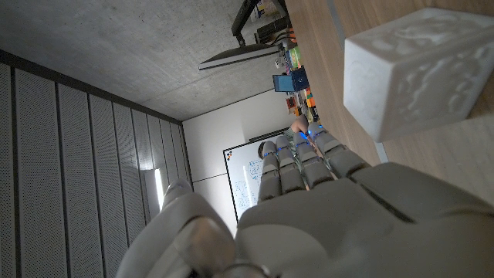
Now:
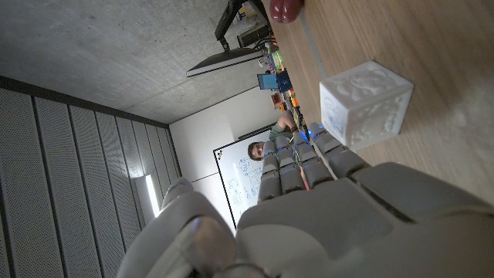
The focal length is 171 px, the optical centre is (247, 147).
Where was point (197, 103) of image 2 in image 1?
[211, 101]
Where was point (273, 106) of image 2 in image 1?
[288, 111]
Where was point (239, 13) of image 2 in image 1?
[258, 9]
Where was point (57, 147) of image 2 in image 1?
[73, 132]
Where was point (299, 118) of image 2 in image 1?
[313, 119]
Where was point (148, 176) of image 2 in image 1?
[158, 173]
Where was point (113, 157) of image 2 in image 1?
[126, 151]
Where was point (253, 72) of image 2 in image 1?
[269, 74]
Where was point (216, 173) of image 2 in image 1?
[224, 174]
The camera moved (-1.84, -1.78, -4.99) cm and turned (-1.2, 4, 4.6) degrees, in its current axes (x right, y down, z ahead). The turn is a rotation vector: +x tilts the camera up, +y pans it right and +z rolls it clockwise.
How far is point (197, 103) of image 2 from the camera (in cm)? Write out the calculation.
Match in image 1: (211, 101)
Lens distortion: small
With the camera's turn undone = (211, 101) rotated by (1.2, -4, -4.6) degrees = (194, 100)
Parallax in x = 194 - 197 = -3 px, too small to triangulate
Estimated depth ≈ 229.1 cm
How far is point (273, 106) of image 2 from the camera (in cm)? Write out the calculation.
Match in image 1: (288, 111)
Lens distortion: small
With the camera's turn undone = (288, 111) rotated by (1.2, -4, -4.6) degrees = (273, 105)
Parallax in y = 105 - 106 = -1 px, too small to triangulate
Estimated depth ≈ 240.4 cm
